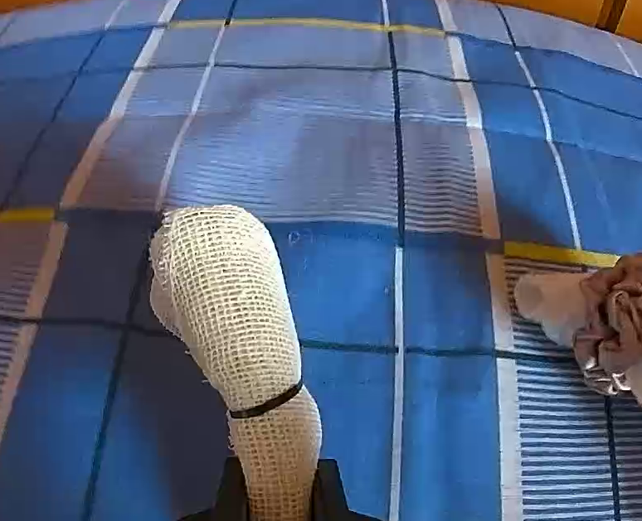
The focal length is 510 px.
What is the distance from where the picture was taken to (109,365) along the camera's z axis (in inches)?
6.30

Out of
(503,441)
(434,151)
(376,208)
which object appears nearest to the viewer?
(503,441)

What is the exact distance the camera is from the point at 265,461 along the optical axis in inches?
3.90

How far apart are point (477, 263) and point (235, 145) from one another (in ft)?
0.374

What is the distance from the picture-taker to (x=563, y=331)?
16.0 centimetres

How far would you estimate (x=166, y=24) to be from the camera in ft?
0.935

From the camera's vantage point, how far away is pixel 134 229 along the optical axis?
19.3cm

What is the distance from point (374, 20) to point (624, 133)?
6.30 inches

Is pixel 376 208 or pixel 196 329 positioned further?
pixel 376 208

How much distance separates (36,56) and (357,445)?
29.9 cm

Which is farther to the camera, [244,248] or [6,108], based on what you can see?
[6,108]

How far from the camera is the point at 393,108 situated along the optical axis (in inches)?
9.39

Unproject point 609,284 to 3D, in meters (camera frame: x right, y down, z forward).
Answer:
(0.091, 0.004, 0.143)

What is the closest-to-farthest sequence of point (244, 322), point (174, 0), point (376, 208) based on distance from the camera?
1. point (244, 322)
2. point (376, 208)
3. point (174, 0)

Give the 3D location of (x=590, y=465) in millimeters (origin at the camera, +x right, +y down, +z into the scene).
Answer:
(94, 66, 146)

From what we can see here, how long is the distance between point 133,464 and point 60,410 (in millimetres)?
34

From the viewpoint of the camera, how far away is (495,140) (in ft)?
0.755

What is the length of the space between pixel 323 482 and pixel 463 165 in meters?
0.162

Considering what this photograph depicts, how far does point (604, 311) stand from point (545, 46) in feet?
0.729

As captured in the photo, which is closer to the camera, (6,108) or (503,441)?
(503,441)

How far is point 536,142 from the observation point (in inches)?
9.13

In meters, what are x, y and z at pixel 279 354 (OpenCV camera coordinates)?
(-0.009, 0.020, 0.107)

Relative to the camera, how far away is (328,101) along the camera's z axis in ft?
0.786
